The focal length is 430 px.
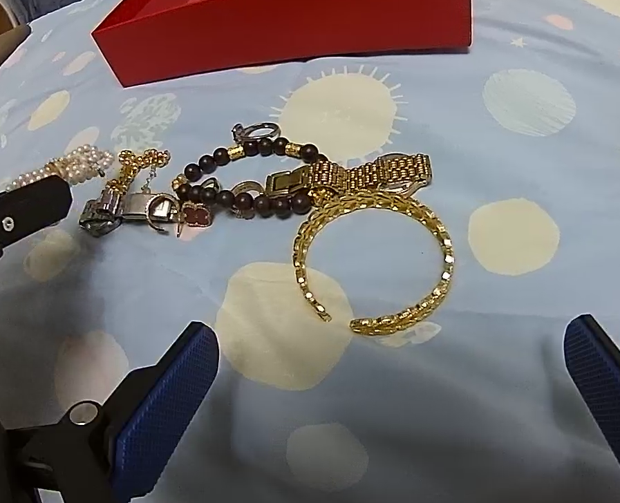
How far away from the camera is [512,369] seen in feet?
0.40

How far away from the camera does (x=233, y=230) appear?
0.18 meters

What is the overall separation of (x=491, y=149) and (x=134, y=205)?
16.3 cm

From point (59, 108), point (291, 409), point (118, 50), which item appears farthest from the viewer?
point (59, 108)

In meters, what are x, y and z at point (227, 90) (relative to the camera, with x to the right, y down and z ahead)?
(-0.050, -0.091, 0.232)

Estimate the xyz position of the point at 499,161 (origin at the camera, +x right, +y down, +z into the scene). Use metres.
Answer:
(0.078, -0.037, 0.162)

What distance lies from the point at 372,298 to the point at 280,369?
0.134ft

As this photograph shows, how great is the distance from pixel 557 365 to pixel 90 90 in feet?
1.12

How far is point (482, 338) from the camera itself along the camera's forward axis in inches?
5.07

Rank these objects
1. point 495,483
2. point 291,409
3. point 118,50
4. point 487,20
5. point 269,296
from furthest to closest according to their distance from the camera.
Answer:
point 118,50, point 487,20, point 269,296, point 291,409, point 495,483

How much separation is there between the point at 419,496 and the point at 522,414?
40 millimetres

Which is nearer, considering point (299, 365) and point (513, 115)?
point (299, 365)

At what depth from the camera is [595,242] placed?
0.433 ft

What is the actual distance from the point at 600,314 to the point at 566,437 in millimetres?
45

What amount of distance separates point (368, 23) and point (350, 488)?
0.21 m

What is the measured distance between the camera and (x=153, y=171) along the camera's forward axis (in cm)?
21.2

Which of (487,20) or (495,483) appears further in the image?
(487,20)

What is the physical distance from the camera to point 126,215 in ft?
0.62

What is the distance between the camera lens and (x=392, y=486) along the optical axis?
0.373 ft

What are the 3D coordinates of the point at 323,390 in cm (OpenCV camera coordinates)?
(0.3, 4.5, 13.5)

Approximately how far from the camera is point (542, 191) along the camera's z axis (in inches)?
5.87

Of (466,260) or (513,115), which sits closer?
(466,260)

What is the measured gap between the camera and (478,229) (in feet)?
0.49
